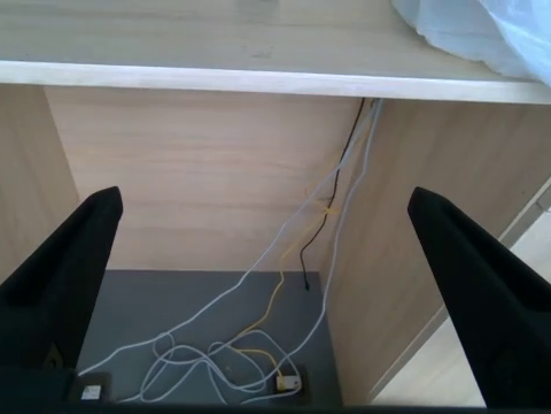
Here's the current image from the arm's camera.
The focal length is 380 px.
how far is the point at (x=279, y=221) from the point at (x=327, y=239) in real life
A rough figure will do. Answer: 6 inches.
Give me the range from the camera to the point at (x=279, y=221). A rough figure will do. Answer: 43 inches.
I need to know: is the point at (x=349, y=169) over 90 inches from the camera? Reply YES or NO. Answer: NO.
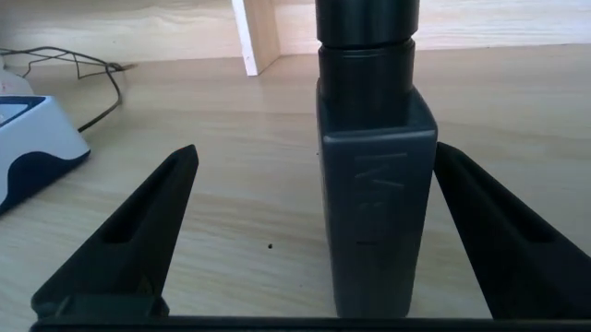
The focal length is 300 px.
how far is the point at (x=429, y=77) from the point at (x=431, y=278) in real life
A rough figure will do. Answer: 11 inches.
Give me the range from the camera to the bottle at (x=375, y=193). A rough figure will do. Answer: 4 inches.
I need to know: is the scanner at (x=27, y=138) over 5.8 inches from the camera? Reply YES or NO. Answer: YES.
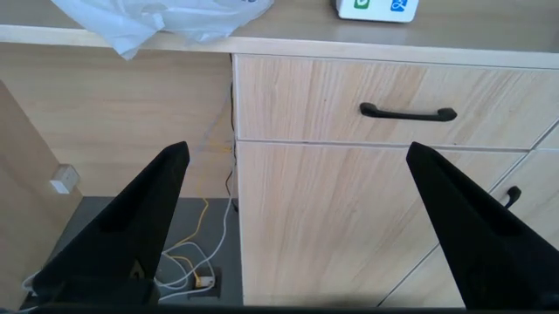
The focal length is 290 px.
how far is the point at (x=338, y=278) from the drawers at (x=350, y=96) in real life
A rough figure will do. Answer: 22 inches.
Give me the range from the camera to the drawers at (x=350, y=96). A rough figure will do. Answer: 15 inches.
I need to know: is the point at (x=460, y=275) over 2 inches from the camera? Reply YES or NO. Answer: YES.
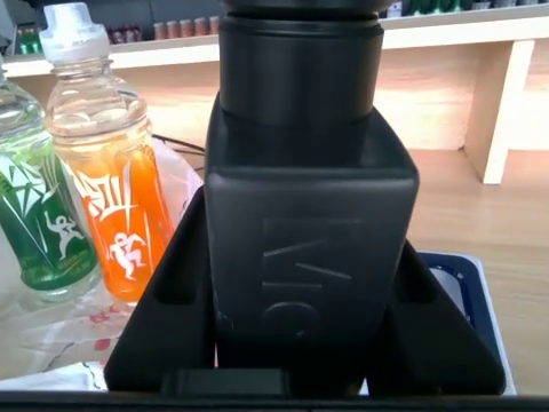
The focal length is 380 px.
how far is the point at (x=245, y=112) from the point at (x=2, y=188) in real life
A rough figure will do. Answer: 11 inches.
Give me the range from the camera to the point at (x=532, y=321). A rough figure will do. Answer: 11 inches.
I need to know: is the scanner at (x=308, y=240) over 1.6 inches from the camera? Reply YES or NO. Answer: YES.
